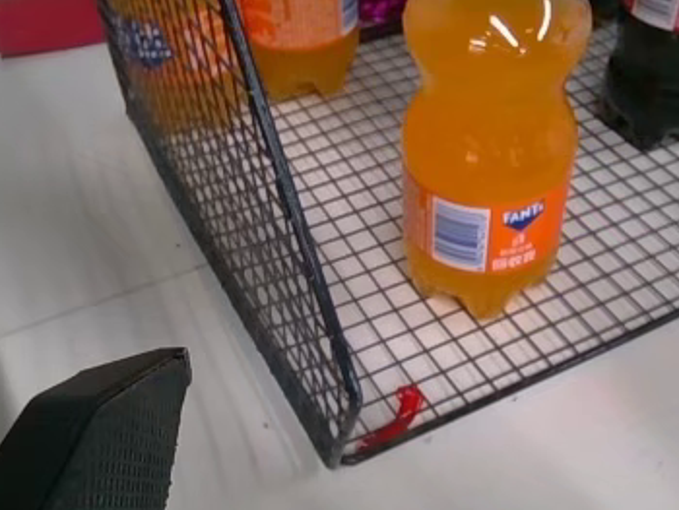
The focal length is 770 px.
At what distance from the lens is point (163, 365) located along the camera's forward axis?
0.096 m

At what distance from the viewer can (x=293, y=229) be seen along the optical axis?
0.664ft

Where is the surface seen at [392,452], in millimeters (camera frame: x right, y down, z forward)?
(19, 70, 268)

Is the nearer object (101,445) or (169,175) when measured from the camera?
(101,445)

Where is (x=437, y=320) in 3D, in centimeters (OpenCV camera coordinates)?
(4.1, 2.7, 31.5)

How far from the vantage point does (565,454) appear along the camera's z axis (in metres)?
0.262

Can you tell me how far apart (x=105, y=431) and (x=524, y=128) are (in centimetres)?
20.9

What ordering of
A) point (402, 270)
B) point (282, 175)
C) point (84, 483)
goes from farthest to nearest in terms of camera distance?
point (402, 270) > point (282, 175) > point (84, 483)

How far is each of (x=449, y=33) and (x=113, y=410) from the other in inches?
7.57

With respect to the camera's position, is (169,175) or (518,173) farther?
(169,175)

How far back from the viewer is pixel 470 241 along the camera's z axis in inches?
11.15

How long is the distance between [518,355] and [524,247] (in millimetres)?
45

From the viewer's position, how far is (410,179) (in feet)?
0.941

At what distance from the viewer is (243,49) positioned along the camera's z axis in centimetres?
19.4

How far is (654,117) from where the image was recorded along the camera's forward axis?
37.1 cm

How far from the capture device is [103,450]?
7.5 centimetres

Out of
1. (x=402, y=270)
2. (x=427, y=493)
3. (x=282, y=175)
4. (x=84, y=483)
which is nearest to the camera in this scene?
(x=84, y=483)

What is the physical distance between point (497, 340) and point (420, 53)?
119 millimetres

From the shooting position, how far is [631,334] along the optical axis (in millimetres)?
302

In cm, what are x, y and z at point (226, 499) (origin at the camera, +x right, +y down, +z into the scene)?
(-3.8, 8.3, 25.7)

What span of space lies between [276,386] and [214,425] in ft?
0.090

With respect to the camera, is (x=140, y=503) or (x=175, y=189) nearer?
(x=140, y=503)

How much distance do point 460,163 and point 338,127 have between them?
6.55 inches
